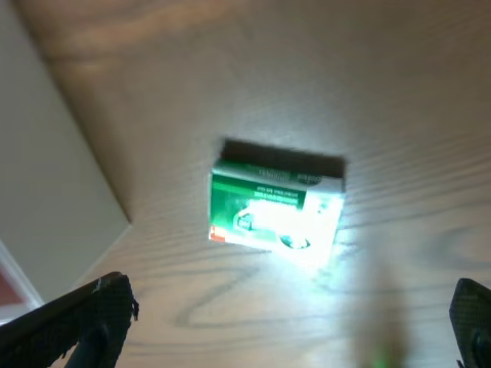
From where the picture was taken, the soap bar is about 0.21 metres away.
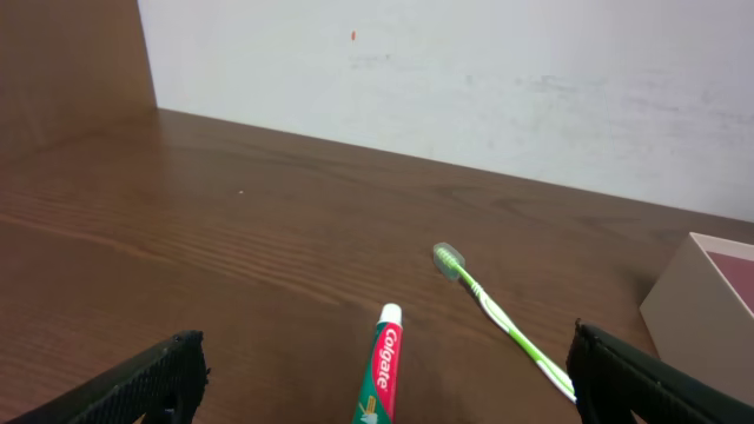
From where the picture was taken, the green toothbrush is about 0.37 metres away.
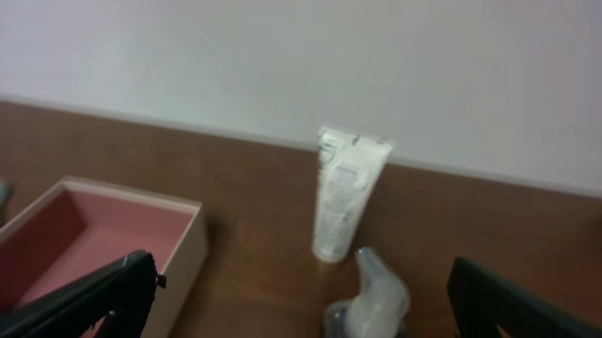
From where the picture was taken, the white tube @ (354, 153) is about 0.31 metres away.
